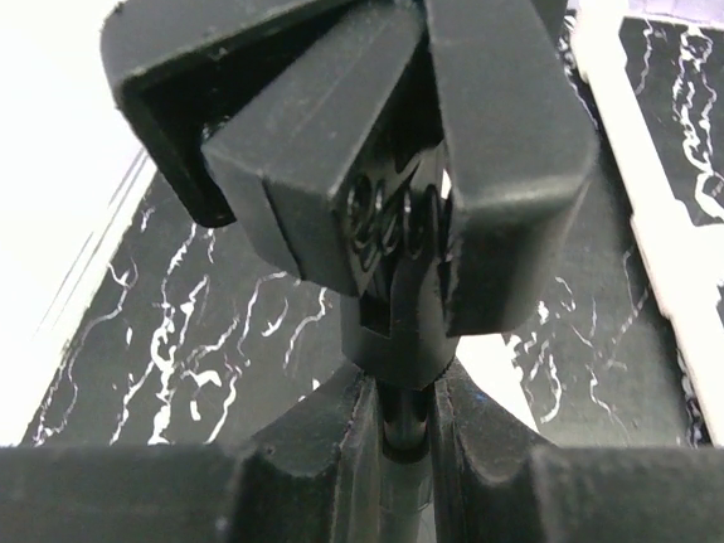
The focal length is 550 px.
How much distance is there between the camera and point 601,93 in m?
0.377

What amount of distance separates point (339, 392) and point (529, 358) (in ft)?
0.798

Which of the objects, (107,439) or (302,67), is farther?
(107,439)

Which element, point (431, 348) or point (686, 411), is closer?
point (431, 348)

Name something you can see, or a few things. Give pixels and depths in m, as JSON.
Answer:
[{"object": "round-base holder", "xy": [481, 141], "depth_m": 0.055}]

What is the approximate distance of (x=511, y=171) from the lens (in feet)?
0.172

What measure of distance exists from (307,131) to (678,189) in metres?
0.373

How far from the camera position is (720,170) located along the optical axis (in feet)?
1.179

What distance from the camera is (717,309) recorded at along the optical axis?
0.318m

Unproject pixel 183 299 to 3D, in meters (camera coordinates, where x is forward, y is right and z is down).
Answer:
(0.366, -0.115, 0.018)

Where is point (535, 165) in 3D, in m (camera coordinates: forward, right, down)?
(0.053, 0.017, -0.010)

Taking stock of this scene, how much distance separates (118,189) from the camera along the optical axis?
0.416 m

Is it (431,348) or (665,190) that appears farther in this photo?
(665,190)

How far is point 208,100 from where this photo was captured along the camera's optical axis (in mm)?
75

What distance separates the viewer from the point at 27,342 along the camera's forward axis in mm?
372

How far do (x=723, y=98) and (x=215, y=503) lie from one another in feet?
1.552

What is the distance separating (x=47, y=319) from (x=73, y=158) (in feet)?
0.382

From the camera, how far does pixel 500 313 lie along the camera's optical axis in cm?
6.5
